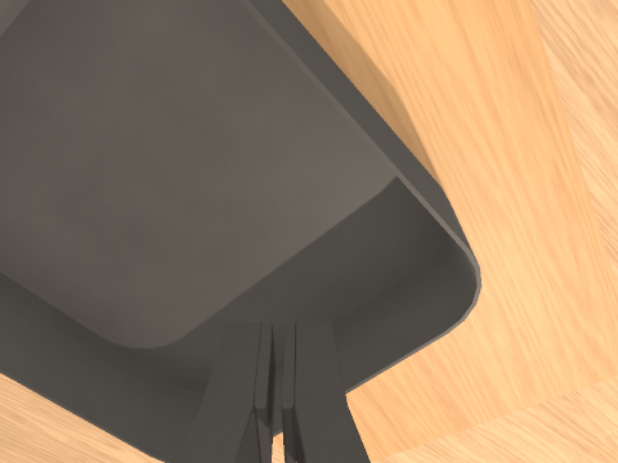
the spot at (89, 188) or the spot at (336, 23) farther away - the spot at (89, 188)
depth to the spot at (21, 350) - 11 in
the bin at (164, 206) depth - 11 in
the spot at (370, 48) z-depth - 9 in
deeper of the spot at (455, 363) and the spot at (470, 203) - the spot at (455, 363)
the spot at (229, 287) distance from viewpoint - 12 in
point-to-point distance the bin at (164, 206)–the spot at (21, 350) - 4 in
